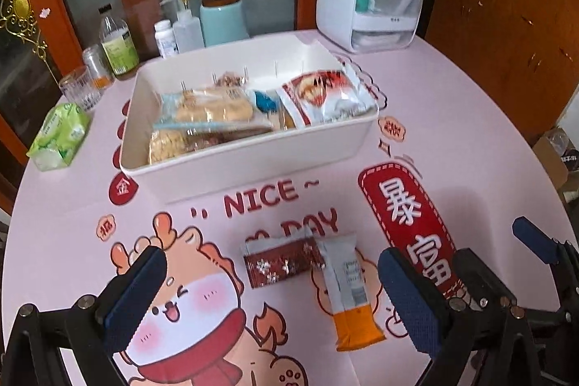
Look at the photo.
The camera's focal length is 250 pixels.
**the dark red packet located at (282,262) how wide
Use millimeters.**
That'd be about 46 millimeters.

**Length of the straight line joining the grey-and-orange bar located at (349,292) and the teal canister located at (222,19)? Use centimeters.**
I get 53.9 centimeters.

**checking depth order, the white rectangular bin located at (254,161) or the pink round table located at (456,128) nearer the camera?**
The white rectangular bin sits closer.

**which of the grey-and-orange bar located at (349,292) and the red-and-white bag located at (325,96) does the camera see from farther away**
The red-and-white bag is the more distant one.

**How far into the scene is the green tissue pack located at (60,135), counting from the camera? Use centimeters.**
Its depth is about 35.9 centimeters.

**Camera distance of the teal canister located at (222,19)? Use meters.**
The teal canister located at (222,19) sits about 0.455 meters away.

